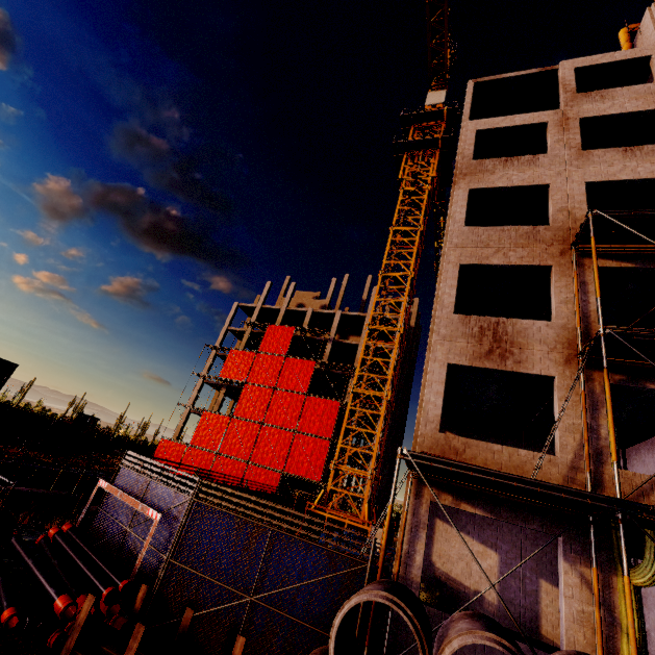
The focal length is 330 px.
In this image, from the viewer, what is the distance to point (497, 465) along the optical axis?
870cm

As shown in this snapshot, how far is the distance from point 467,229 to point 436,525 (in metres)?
13.0

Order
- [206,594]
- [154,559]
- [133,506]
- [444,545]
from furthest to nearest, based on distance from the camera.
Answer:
[444,545] → [133,506] → [154,559] → [206,594]

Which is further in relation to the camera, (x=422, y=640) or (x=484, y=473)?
(x=484, y=473)

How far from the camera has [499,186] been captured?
13.5 meters

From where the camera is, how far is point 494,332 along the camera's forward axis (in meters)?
10.5

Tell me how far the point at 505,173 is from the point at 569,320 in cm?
716

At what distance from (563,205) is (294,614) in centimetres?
1462

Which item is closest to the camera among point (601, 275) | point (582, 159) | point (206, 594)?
point (206, 594)

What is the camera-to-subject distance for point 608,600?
22.7 ft

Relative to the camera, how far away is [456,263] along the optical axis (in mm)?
12208

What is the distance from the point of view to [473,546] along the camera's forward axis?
1431 centimetres

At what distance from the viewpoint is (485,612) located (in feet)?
43.2

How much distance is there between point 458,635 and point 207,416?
37828 mm

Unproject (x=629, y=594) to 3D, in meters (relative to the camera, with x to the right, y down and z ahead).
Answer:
(5.22, 4.61, 5.70)

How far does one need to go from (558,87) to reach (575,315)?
47.4 ft

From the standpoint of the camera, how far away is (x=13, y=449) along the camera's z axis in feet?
72.3

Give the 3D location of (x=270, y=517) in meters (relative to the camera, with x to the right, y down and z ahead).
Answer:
(-3.25, 10.78, 18.88)

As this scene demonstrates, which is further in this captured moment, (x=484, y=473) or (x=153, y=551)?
(x=153, y=551)

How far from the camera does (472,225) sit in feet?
52.8

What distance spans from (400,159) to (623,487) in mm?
33769

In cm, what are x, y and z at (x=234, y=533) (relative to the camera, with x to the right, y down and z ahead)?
(-185, 412, 664)

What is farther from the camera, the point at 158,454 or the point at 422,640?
the point at 158,454
